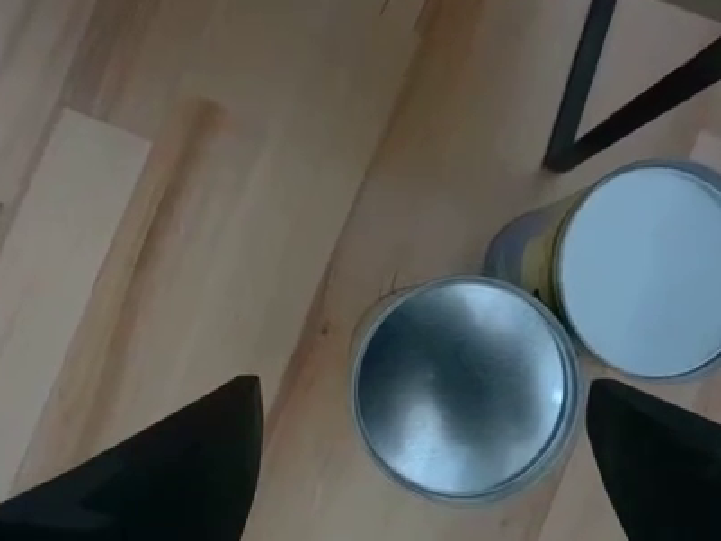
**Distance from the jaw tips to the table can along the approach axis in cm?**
6.0 cm.

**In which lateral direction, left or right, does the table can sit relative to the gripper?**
Right.

